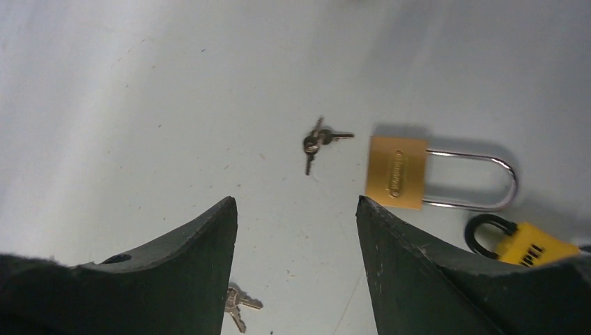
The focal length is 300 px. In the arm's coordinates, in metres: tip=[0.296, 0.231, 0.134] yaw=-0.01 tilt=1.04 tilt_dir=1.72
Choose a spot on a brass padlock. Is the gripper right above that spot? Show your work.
Brass padlock: at (397, 172)
Where the gripper would land: (332, 206)
Offset right in the image ≈ 0.055 m
Offset up in the image ≈ 0.028 m
Image right, in the arm's axes = (cos(yaw), sin(yaw)) = (cos(-0.01), sin(-0.01)) = (1.000, -0.010)
Image up, in the arm's axes = (-sin(yaw), cos(yaw)) = (0.010, 1.000)
Move = offset right * image right + offset up * image up = 0.055 * (1.000, -0.010) + 0.028 * (0.010, 1.000) = (0.055, 0.027) m
New position = tip + move = (0.296, 0.231) + (0.055, 0.027) = (0.351, 0.258) m
Distance to move = sqrt(0.055^2 + 0.027^2) = 0.061 m
Lined up (within 0.02 m)? 0.061 >= 0.02, so no
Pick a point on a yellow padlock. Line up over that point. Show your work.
Yellow padlock: at (533, 244)
Where the gripper would land: (332, 206)
Offset right in the image ≈ 0.141 m
Offset up in the image ≈ -0.026 m
Image right, in the arm's axes = (cos(yaw), sin(yaw)) = (cos(-0.01), sin(-0.01)) = (1.000, -0.010)
Image up, in the arm's axes = (-sin(yaw), cos(yaw)) = (0.010, 1.000)
Move = offset right * image right + offset up * image up = 0.141 * (1.000, -0.010) + (-0.026) * (0.010, 1.000) = (0.141, -0.027) m
New position = tip + move = (0.296, 0.231) + (0.141, -0.027) = (0.437, 0.204) m
Distance to move = sqrt(0.141^2 + (-0.027)^2) = 0.144 m
Already lined up (within 0.02 m)? 0.144 >= 0.02, so no
